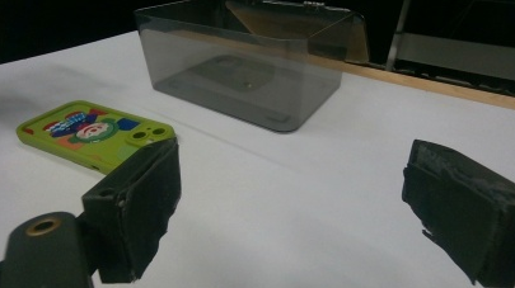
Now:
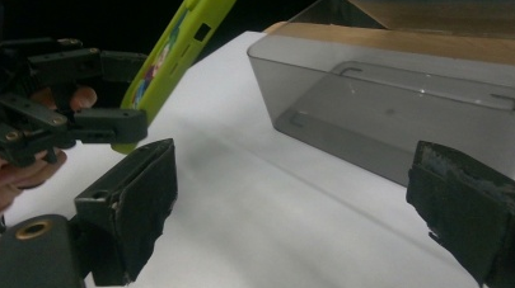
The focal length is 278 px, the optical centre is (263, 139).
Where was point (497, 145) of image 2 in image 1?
[285, 69]
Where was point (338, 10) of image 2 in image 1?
[219, 13]
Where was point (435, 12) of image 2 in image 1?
[281, 23]
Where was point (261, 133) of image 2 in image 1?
[142, 92]
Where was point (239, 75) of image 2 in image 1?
[132, 57]
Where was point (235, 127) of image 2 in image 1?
[119, 88]
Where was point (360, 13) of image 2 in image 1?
[235, 18]
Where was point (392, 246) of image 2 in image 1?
[228, 150]
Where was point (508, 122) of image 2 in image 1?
[286, 50]
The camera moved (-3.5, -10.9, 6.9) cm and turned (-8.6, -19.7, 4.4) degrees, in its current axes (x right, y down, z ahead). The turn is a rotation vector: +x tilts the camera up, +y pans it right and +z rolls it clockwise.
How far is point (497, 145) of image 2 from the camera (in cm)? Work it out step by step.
Same point in image 1: (285, 69)
Lens distortion: small
With the camera's turn undone = (285, 69) rotated by (8.6, 19.7, -4.4) degrees = (384, 7)
Parallax in y = 7 - 145 = -138 px
Pixels from centre = 7 - 139 = -132 px
Depth = (focal length × move down - pixels from centre × move ahead) / parallax = (278 × (-10.9) - (-132) × 6.9) / (-138) = (-3030.2 - (-910.8)) / (-138) = -2119.4 / (-138) = 15.4 cm
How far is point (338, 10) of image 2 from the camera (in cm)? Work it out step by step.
Same point in image 1: (219, 13)
Lens distortion: small
With the camera's turn undone = (219, 13) rotated by (8.6, 19.7, -4.4) degrees = (304, -41)
Parallax in y = -41 - 10 = -51 px
Pixels from centre = -41 - 139 = -180 px
Depth = (focal length × move down - pixels from centre × move ahead) / parallax = (278 × (-10.9) - (-180) × 6.9) / (-51) = (-3030.2 - (-1242)) / (-51) = -1788.2 / (-51) = 35.1 cm
